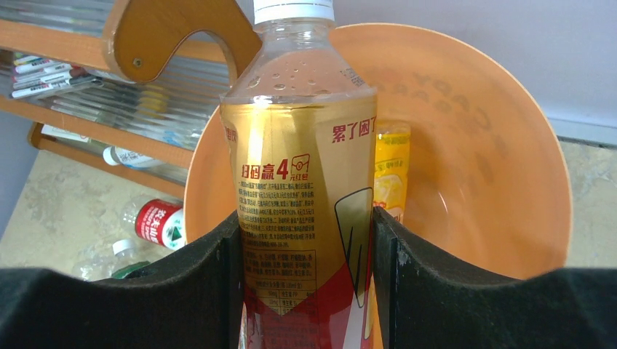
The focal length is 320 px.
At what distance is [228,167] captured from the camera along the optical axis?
24.5cm

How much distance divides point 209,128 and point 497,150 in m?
0.213

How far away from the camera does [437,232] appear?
390 millimetres

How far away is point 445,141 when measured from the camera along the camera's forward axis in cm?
30.9

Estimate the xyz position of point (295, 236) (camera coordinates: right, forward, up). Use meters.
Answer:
(-0.006, 0.108, -0.020)

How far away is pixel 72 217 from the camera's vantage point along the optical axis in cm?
55.2

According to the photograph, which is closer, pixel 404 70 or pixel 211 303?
pixel 211 303

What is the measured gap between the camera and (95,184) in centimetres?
55.3

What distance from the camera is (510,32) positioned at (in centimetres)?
28.6

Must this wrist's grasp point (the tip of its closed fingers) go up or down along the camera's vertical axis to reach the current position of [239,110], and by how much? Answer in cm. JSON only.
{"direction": "up", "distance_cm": 3.8}

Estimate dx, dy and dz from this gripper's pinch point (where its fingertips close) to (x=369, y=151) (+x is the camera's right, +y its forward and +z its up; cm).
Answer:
(2.2, -3.5, 2.6)

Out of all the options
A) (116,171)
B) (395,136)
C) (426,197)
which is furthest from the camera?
(116,171)

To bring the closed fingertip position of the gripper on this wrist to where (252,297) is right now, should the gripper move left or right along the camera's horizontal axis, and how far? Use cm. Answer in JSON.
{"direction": "left", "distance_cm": 2.2}

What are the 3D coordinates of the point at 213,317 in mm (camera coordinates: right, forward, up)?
(-27, 84, -37)

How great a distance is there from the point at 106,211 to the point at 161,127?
0.863 ft

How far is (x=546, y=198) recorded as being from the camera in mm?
183

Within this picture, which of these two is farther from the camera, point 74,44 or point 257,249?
point 74,44

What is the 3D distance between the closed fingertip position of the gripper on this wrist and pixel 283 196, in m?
0.046

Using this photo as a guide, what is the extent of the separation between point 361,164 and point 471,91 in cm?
15.5

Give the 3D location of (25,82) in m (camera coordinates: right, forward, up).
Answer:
(-0.372, 0.399, 0.124)

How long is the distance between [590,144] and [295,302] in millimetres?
444

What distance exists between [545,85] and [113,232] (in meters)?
0.652

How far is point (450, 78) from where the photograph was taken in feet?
0.746

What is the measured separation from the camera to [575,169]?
37.6 cm

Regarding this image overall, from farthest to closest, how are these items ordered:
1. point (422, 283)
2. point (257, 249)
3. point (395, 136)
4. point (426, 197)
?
point (426, 197)
point (395, 136)
point (257, 249)
point (422, 283)

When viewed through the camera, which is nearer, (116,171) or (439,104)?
(439,104)

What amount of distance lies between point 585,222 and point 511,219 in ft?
0.719
